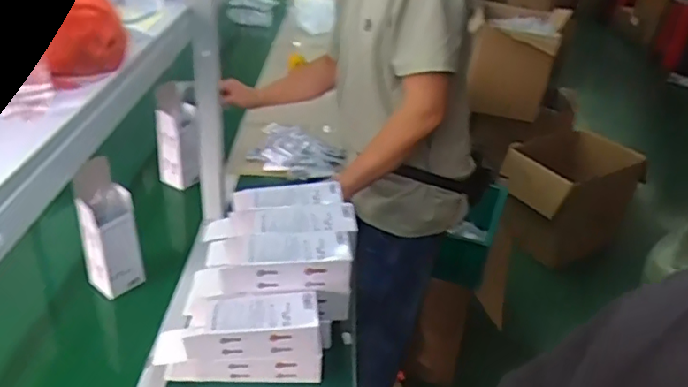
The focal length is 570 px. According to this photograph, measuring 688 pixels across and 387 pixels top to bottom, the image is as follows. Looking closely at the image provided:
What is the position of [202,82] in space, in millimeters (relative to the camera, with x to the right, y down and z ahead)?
(-276, -217, 1120)

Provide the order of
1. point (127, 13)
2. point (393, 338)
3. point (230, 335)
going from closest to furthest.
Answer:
point (230, 335), point (127, 13), point (393, 338)

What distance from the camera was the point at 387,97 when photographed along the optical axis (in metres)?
1.095

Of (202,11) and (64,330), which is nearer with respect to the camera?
(202,11)

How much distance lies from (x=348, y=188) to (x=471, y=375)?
75.9cm

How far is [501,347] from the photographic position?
1.697 meters

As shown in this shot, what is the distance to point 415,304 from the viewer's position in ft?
5.361

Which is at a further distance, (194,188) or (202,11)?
(194,188)

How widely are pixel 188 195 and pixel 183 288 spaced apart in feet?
1.295

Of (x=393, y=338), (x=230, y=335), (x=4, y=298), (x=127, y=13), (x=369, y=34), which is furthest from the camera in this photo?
(x=393, y=338)

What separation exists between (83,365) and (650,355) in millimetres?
1286

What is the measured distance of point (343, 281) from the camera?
34.10 inches

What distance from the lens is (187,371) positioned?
0.868m

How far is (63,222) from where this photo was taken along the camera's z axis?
4.256 feet

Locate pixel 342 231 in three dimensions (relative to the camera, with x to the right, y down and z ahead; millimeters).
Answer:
(-2, 59, 881)

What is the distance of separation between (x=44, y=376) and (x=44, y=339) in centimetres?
7.9

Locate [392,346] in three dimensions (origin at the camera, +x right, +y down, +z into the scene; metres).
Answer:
(0.140, 0.446, 1.665)

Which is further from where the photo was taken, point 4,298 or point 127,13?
point 4,298

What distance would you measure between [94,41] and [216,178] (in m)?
0.560

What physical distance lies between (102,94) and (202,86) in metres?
0.461

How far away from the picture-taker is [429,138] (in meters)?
1.133

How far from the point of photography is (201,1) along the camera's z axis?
985 millimetres

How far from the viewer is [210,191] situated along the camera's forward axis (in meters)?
1.226
